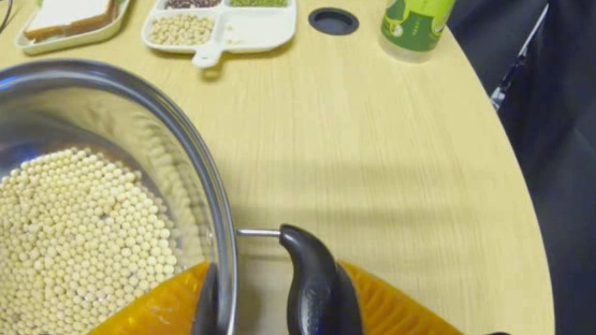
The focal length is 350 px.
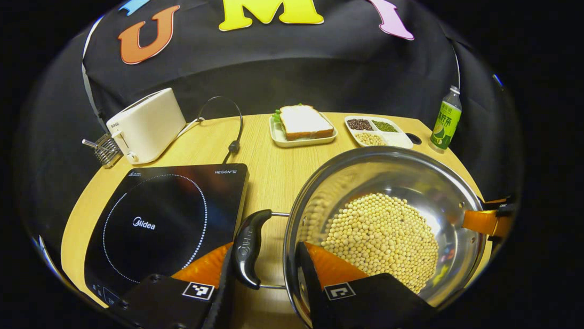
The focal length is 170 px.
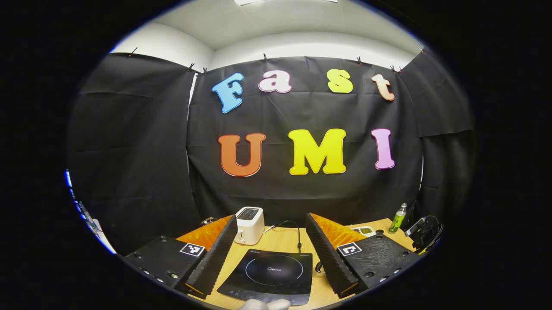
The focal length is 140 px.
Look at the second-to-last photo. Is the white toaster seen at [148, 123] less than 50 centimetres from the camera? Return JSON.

{"answer": true}

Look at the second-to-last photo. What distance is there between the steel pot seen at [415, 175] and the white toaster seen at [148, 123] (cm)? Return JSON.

{"answer_cm": 52.6}

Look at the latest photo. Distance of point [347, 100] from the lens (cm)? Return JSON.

{"answer_cm": 71.7}

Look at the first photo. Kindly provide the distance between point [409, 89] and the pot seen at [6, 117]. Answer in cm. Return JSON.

{"answer_cm": 34.2}

